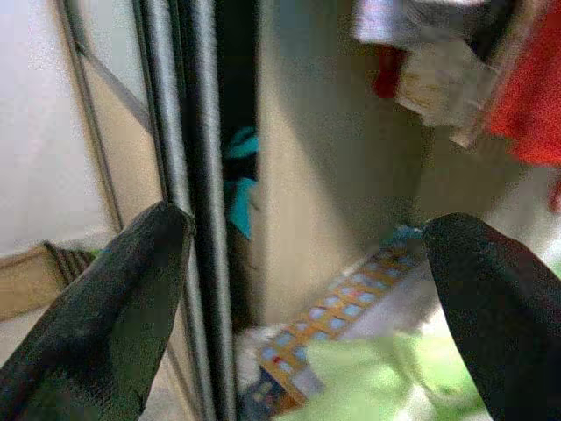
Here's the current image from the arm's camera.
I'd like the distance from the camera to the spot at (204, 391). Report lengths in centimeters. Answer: Around 61.2 cm
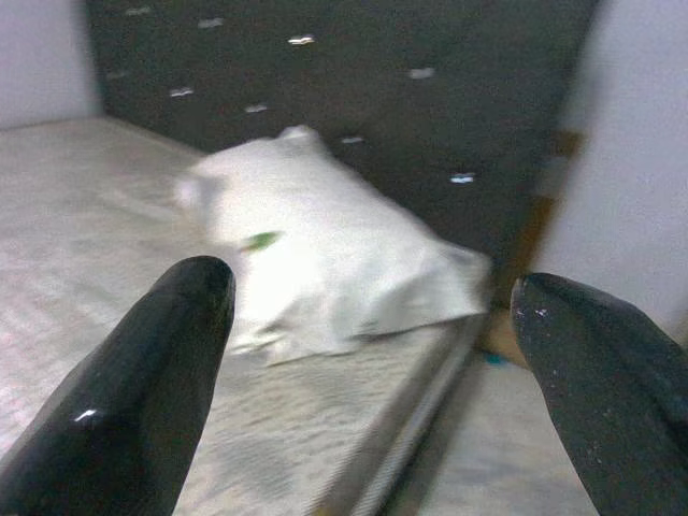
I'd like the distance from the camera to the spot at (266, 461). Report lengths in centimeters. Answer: Around 52.0 cm
